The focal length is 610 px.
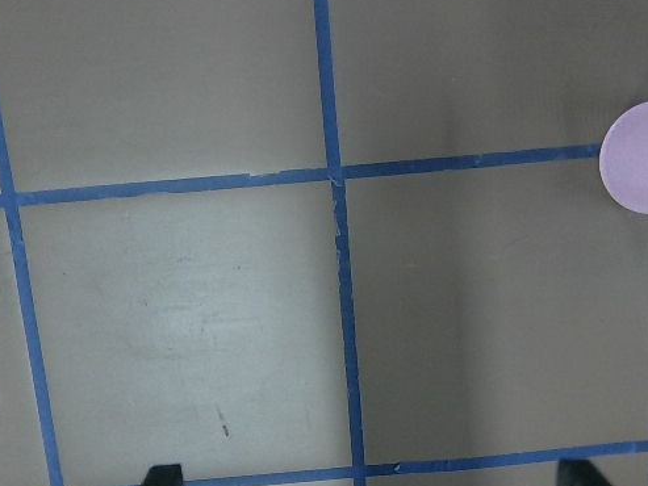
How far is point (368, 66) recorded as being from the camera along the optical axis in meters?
0.44

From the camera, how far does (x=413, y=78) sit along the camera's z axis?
1.441 feet

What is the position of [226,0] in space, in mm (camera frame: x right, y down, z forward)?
(-68, -169, 428)

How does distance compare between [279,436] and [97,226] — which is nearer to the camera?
[97,226]

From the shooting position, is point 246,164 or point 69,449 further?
point 69,449

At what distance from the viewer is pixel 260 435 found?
481mm

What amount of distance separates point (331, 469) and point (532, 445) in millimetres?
162

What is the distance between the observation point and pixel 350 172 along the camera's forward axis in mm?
449

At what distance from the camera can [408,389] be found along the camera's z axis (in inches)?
18.78

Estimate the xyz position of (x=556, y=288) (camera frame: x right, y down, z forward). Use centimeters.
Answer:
(17.7, 3.5, 46.6)

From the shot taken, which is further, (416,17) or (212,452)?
(212,452)

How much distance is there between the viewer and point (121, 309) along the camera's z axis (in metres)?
0.46

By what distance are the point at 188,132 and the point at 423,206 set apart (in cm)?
18.1

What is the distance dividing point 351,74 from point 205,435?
0.980 feet

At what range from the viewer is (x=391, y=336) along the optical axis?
470 mm

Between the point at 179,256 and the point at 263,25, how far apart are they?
0.18 meters

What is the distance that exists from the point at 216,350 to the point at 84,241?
5.03 inches

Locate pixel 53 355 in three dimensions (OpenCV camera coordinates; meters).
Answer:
(-0.208, 0.087, 0.466)

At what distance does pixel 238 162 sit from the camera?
44.6 cm

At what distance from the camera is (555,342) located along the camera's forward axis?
473 millimetres

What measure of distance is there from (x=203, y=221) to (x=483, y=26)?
24.4 centimetres
